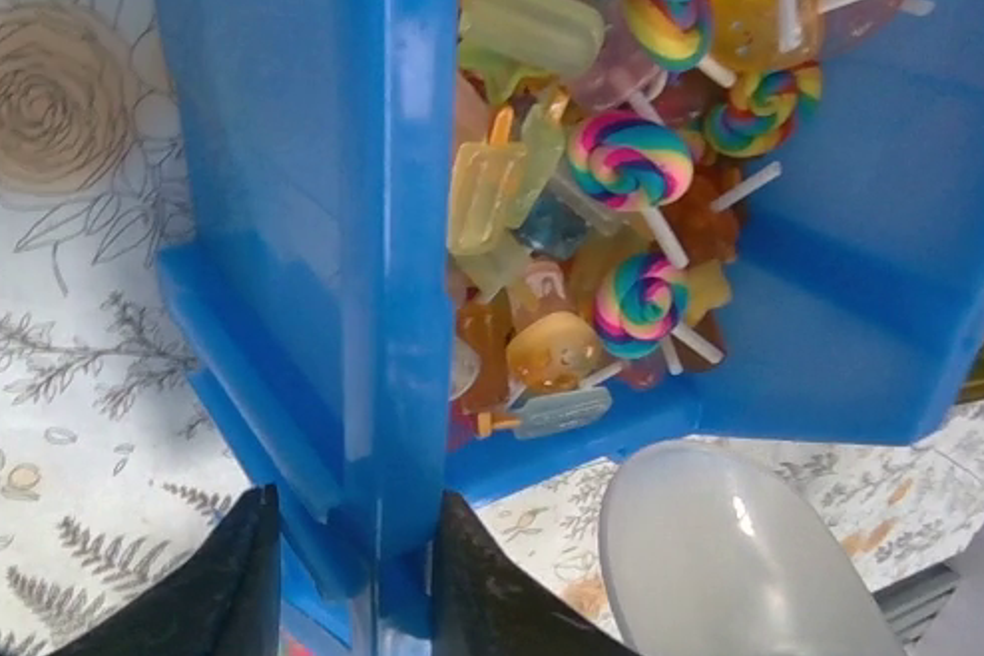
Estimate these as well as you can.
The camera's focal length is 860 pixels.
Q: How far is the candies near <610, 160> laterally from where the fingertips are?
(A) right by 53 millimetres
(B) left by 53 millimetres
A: (A)
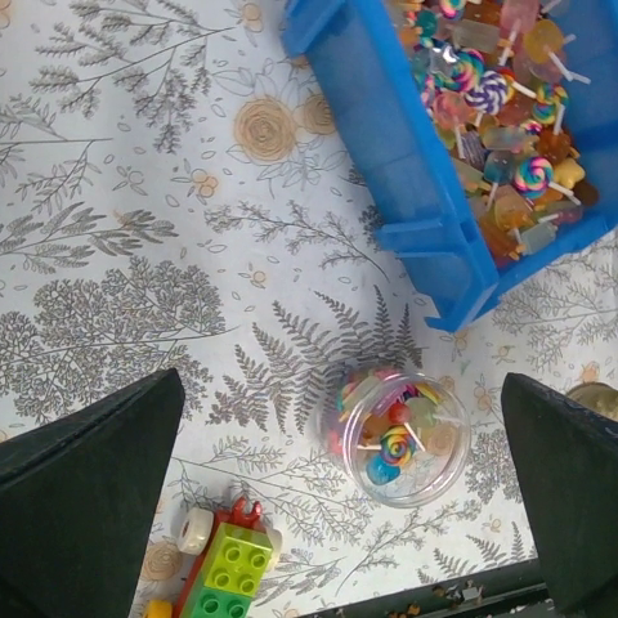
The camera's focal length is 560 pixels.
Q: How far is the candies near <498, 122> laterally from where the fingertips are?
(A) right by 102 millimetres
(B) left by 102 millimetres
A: (A)
